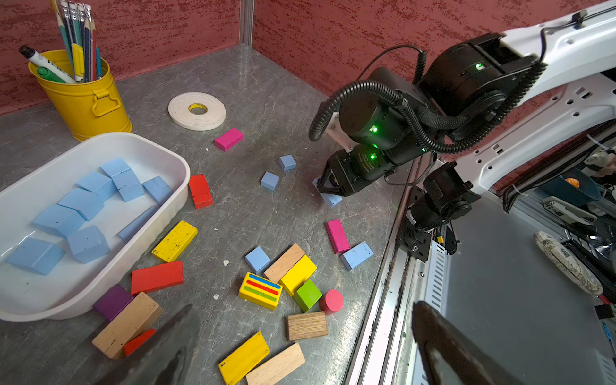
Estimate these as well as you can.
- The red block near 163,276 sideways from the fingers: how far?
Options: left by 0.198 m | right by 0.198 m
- left by 0.198 m
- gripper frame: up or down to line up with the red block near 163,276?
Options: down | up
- down
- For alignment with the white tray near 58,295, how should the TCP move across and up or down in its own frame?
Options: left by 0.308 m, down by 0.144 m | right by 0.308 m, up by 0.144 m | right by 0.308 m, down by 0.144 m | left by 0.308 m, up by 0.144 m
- left by 0.308 m, down by 0.144 m
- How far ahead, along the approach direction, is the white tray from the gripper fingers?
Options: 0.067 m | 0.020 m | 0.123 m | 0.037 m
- 0.123 m
